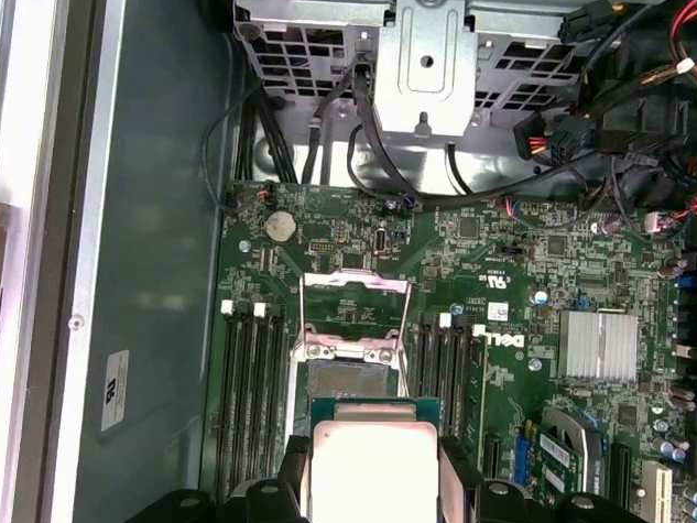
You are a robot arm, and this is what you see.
What depth would a depth sensor at the camera report for the spot at (383, 483)?
=> About 0.141 m
Give the depth of the finned heatsink at pixel (599, 346) relative to the camera.
=> About 0.270 m
Camera distance of the spot at (252, 289)?
=> About 0.287 m
Work out how far the spot at (521, 235) is from the camera's viewpoint.
=> About 0.286 m
Estimate how far from the lens the spot at (610, 466) is.
=> About 0.273 m
